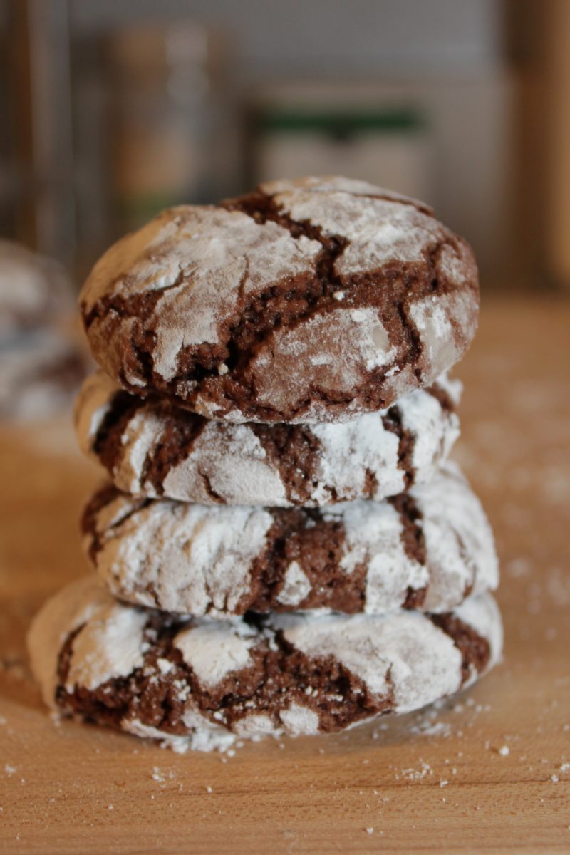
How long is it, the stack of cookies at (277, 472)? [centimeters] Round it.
8 centimetres
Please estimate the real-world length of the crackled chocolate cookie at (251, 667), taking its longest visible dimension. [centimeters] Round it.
6 centimetres
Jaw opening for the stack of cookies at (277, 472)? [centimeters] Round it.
6 centimetres
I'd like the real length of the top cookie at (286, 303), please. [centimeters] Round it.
5 centimetres
